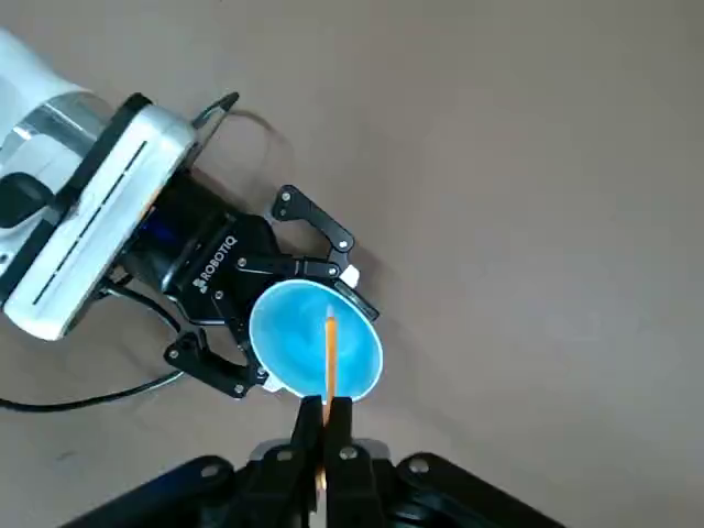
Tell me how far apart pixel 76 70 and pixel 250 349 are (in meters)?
0.27

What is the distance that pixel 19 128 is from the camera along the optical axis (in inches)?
8.55

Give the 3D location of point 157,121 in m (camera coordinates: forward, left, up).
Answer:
(0.184, 0.085, 0.063)

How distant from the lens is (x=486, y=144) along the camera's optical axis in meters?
0.32

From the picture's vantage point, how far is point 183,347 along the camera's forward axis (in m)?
0.27

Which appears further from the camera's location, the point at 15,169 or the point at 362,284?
the point at 362,284

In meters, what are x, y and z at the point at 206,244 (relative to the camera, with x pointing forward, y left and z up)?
(0.256, 0.089, 0.013)

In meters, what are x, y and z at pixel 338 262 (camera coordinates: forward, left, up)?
(0.275, 0.010, 0.002)

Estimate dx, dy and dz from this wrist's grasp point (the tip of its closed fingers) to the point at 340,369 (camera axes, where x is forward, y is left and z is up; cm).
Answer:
(12.2, 0.0, -1.3)

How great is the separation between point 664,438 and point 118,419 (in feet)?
1.43

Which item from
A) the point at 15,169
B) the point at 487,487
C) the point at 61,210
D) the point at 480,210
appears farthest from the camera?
the point at 480,210

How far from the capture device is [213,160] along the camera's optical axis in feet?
1.09

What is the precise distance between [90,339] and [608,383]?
414 mm

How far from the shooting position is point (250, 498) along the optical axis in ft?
0.28

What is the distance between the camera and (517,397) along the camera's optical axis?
331mm

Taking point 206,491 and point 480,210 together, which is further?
point 480,210

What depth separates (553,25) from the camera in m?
0.32

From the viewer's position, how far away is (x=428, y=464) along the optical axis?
3.97 inches

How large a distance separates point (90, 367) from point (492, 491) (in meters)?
0.36

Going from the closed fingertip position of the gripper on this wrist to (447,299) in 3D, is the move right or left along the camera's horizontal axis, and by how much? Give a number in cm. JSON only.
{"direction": "right", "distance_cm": 8.1}

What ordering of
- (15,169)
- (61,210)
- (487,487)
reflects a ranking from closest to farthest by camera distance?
1. (487,487)
2. (61,210)
3. (15,169)

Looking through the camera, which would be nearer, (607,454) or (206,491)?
(206,491)

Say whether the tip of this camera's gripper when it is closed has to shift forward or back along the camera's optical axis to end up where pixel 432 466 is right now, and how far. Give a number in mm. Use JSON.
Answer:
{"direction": "back", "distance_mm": 56}

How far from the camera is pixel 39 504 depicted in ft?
1.16

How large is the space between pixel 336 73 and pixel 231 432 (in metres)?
0.30

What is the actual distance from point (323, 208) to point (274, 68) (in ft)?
0.38

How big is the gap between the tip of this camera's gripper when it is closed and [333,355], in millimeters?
41
